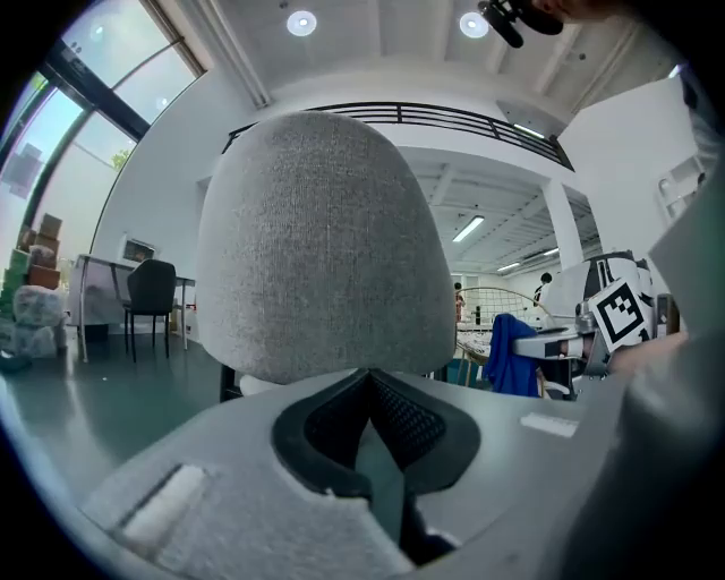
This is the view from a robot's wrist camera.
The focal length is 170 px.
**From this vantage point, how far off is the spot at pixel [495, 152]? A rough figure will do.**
146 centimeters

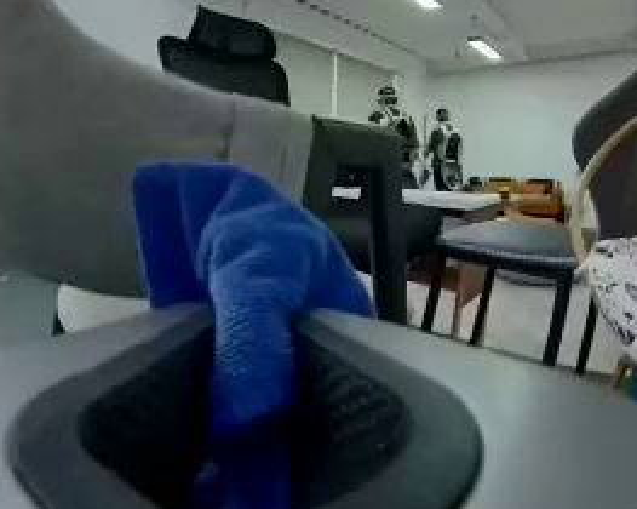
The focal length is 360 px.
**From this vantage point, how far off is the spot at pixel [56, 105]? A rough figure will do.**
15 centimeters

